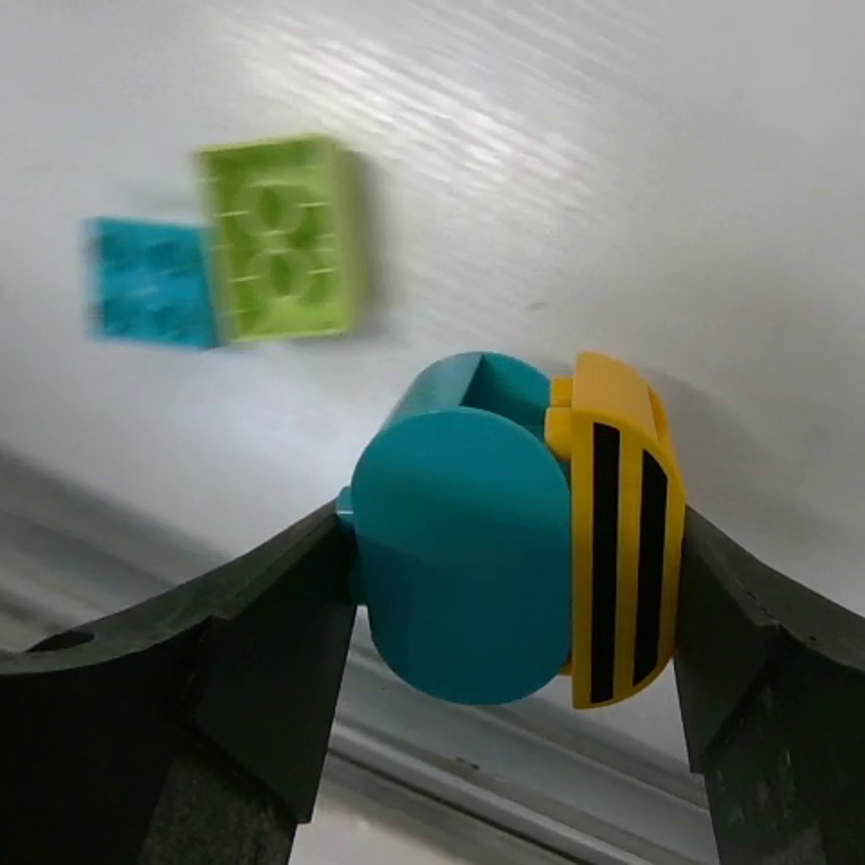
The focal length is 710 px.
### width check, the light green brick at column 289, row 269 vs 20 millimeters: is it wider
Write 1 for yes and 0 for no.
1

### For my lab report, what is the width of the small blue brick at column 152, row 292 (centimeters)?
3.0

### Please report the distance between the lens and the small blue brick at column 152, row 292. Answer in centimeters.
18.5

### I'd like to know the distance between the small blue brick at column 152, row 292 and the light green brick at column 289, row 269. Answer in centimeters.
4.0

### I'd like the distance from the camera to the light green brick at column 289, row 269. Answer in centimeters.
17.9

